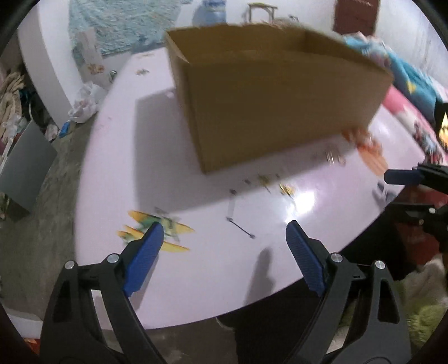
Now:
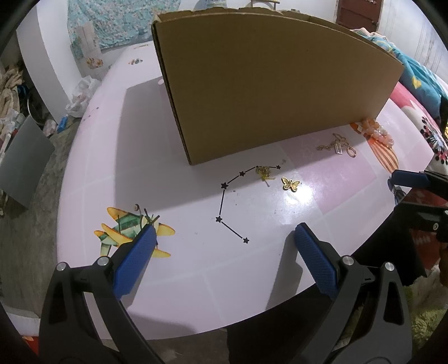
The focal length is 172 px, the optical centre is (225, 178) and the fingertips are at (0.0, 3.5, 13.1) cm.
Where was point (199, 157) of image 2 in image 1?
[212, 167]
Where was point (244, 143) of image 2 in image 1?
[249, 155]
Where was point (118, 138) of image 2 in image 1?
[134, 148]
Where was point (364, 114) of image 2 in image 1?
[355, 124]
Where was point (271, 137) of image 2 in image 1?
[271, 150]
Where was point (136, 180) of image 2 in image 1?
[155, 187]
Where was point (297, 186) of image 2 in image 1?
[293, 191]
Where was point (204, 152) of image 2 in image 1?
[215, 163]
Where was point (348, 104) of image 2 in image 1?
[339, 117]
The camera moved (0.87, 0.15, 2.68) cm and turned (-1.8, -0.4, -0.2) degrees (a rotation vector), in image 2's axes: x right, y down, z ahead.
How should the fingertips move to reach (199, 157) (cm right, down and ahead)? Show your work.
Match in image 1: (212, 167)
Lens distortion: small
Corrected for the turn = (212, 167) rotated by (1.8, 0.4, 0.2) degrees = (213, 162)
Shift in x = 213 - 199 = 14 px
Pixels from centre = 213 - 225 = -12 px
Depth = (focal length * move right - pixels from centre * move ahead) / shift = (172 * 0.87 - (-12) * 2.68) / 14 = (149.64 - (-32.16)) / 14 = 181.8 / 14 = 13.0 cm
Right of the camera = (x - centre x) * depth / focal length = (199 - 225) * 13.0 / 172 = -2.0 cm
Down from the camera = (y - centre y) * depth / focal length = (157 - 178) * 13.0 / 172 = -1.6 cm
From the fingertips = (right, down, depth) - fingertips = (-2.0, -1.6, 13.0) - (0.0, 3.5, 13.1) = (-2.0, -5.1, -0.1) cm
Would the fingertips close on that exact spot? no
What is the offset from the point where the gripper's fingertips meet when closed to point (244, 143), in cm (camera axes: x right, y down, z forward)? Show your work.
Match in image 1: (249, 155)
Lens distortion: small
Corrected for the turn = (249, 155) rotated by (1.8, 0.4, 0.2) degrees = (250, 150)
Shift in y = 150 - 143 = 7 px, too small to triangulate
Estimated depth ≈ 14.4 cm
Right of the camera = (x - centre x) * depth / focal length = (244 - 225) * 14.4 / 172 = 1.6 cm
Down from the camera = (y - centre y) * depth / focal length = (143 - 178) * 14.4 / 172 = -2.9 cm
From the fingertips = (right, down, depth) - fingertips = (1.6, -2.9, 14.4) - (0.0, 3.5, 13.1) = (1.6, -6.4, 1.3) cm
Would the fingertips close on that exact spot? no
